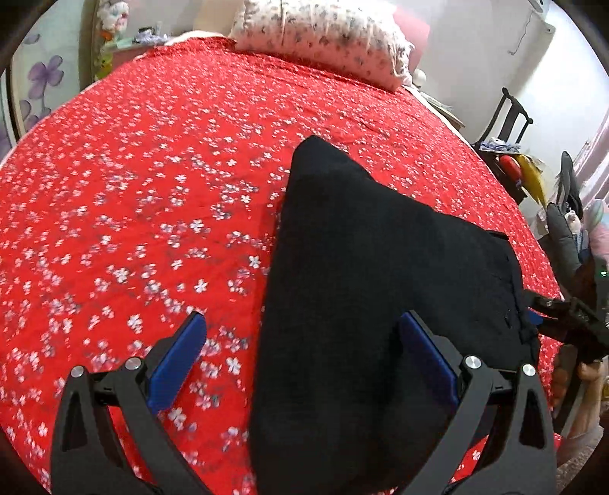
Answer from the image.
- Where along the depth axis is the surface at <329, 135>, counting from the camera in cm?
- About 33.8 centimeters from the camera.
- How distant is the red bedspread at <133, 190> from the surface at <399, 426> in cm? It may not be in the frame, in which case answer "skip".
- I'd say 27.2 centimeters.
